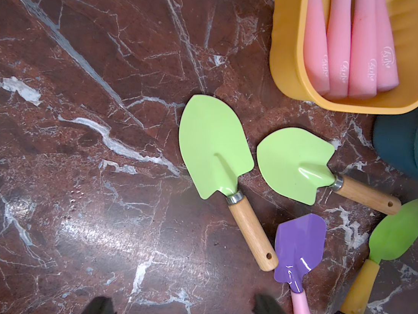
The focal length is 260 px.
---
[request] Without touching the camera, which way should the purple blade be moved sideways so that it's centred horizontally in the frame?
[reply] left
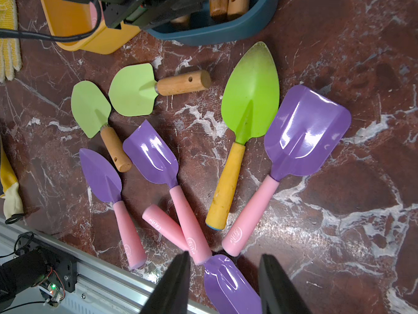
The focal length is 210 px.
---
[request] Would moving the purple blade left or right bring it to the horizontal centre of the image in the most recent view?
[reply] left
